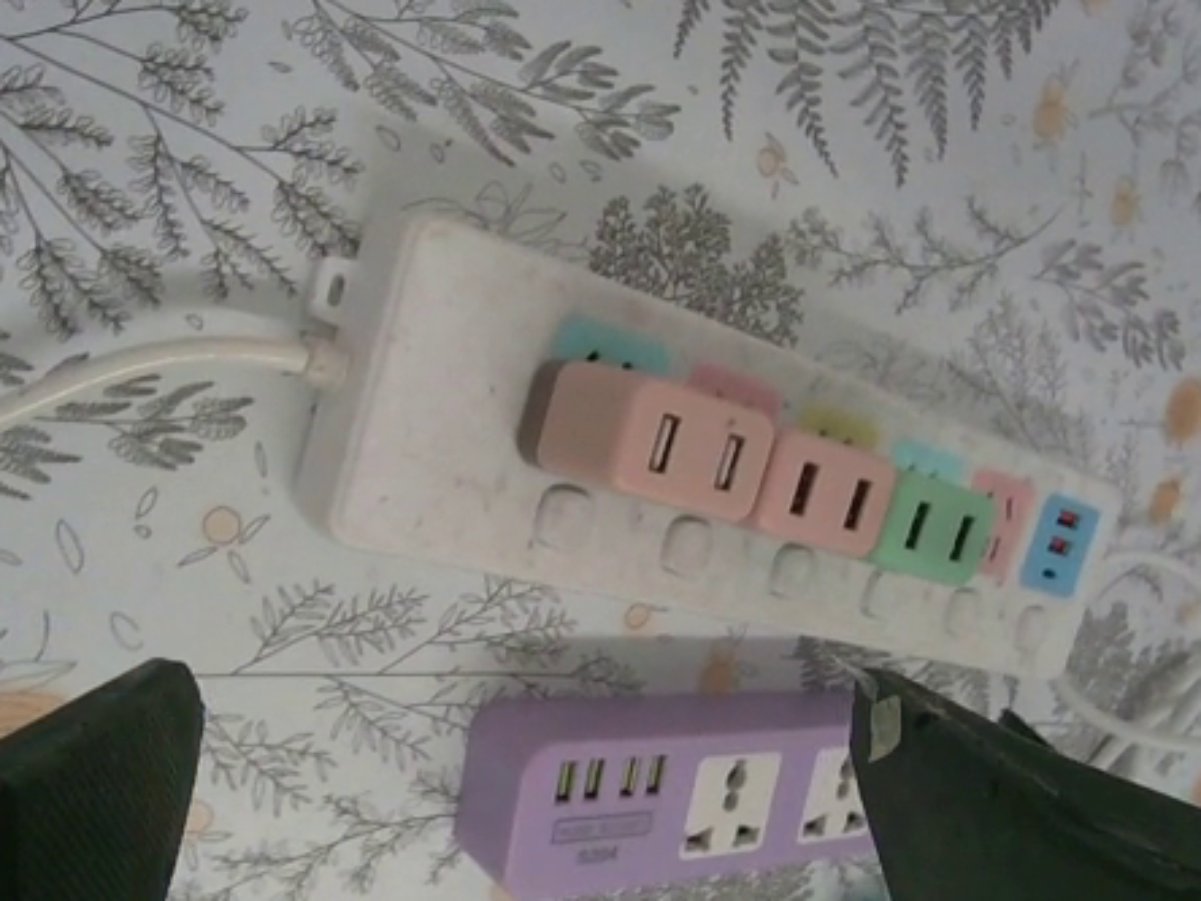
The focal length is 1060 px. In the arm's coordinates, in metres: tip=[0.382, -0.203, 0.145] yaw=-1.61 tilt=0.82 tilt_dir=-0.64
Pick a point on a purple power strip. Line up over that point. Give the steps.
Purple power strip: at (591, 794)
Going straight down, the gripper lands at: (245, 526)
Gap right in the image: about 0.085 m
Gap up in the image: about -0.082 m
Image right, in the arm's axes = (cos(yaw), sin(yaw)) = (cos(-1.61), sin(-1.61)) = (-0.039, -0.999)
Image up, in the arm's axes = (-sin(yaw), cos(yaw)) = (0.999, -0.039)
Move = gap right * image right + gap up * image up = 0.085 * (-0.039, -0.999) + (-0.082) * (0.999, -0.039) = (-0.085, -0.082) m
Target = tip + move = (0.382, -0.203) + (-0.085, -0.082) = (0.297, -0.285) m
Length of the move = sqrt((-0.085)^2 + (-0.082)^2) = 0.118 m
Lined up before moving (within 0.02 m)? 0.118 >= 0.02, so no
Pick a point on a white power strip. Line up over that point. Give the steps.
White power strip: at (447, 312)
Going straight down, the gripper lands at: (245, 526)
Gap right in the image: about 0.039 m
Gap up in the image: about 0.051 m
Image right, in the arm's axes = (cos(yaw), sin(yaw)) = (cos(-1.61), sin(-1.61)) = (-0.039, -0.999)
Image up, in the arm's axes = (-sin(yaw), cos(yaw)) = (0.999, -0.039)
Move = gap right * image right + gap up * image up = 0.039 * (-0.039, -0.999) + 0.051 * (0.999, -0.039) = (0.049, -0.041) m
Target = tip + move = (0.382, -0.203) + (0.049, -0.041) = (0.431, -0.244) m
Length of the move = sqrt(0.049^2 + (-0.041)^2) = 0.064 m
Lined up before moving (within 0.02 m)? 0.064 >= 0.02, so no
